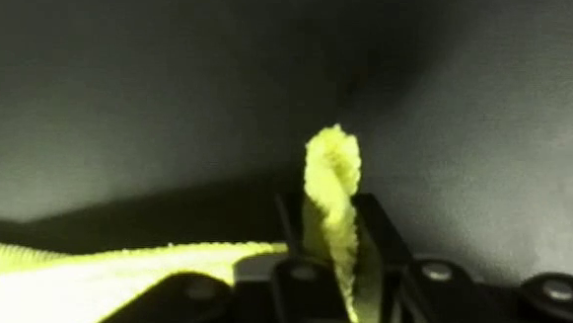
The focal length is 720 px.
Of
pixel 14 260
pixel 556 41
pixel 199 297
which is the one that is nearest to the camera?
pixel 199 297

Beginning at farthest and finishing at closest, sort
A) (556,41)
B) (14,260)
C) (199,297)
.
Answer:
(14,260) → (556,41) → (199,297)

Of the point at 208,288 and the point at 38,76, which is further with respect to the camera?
the point at 38,76

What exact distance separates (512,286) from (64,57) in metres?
0.14

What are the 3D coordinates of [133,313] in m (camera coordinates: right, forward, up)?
(-0.024, 0.112, -0.024)

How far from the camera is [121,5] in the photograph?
0.19 m

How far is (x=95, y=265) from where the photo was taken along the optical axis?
0.20 m

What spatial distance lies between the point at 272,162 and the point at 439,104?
46 mm

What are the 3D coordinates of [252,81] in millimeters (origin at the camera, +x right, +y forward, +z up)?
(-9, 193, 21)

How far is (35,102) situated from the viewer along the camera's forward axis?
0.20 m

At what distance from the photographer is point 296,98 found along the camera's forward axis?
19.4 centimetres

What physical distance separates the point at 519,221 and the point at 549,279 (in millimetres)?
76

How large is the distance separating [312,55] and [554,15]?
5.9 cm

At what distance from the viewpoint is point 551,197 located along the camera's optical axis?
0.20 m

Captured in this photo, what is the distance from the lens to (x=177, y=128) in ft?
0.65

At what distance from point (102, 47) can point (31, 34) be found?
0.02 m

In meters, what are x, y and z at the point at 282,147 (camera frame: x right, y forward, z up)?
(-0.001, 0.199, 0.004)

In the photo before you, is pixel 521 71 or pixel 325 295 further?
pixel 521 71

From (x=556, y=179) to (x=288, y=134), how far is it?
0.07 metres

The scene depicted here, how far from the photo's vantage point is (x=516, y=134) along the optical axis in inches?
7.74

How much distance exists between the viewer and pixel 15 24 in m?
0.19

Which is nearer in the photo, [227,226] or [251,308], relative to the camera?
[251,308]

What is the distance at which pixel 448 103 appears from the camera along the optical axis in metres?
0.19
